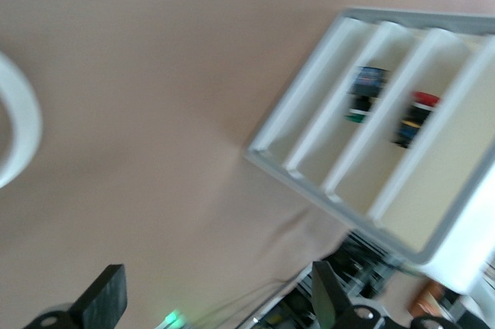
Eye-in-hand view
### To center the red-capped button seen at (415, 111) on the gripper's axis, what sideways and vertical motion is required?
Right by 0.250 m, up by 0.092 m.

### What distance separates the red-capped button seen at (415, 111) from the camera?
~0.432 m.

